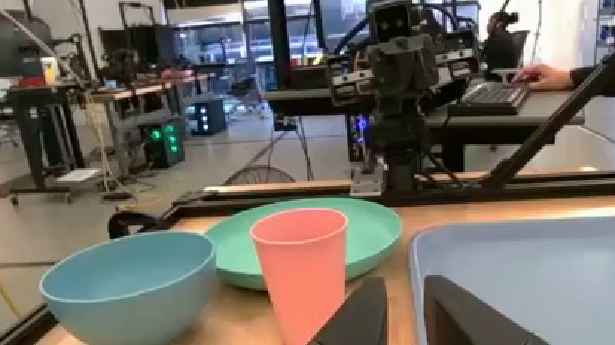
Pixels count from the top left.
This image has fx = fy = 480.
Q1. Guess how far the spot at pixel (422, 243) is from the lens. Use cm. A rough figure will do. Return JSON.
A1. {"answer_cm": 57}

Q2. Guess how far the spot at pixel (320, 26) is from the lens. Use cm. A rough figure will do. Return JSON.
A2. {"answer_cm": 127}

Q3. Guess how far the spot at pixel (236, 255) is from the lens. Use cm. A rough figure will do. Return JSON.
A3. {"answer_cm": 60}

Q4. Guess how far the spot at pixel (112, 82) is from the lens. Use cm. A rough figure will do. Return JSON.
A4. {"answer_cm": 445}

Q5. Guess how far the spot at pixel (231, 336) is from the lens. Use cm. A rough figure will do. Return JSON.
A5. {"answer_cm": 45}

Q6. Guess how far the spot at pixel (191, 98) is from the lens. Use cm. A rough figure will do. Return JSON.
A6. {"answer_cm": 530}

